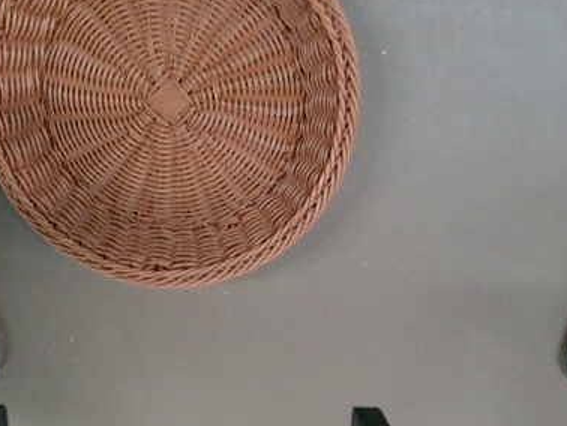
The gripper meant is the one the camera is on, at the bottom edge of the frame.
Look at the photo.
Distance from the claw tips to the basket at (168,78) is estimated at 358 millimeters.
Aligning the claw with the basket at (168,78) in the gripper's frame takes 34 millimeters to the left and 122 millimeters up.
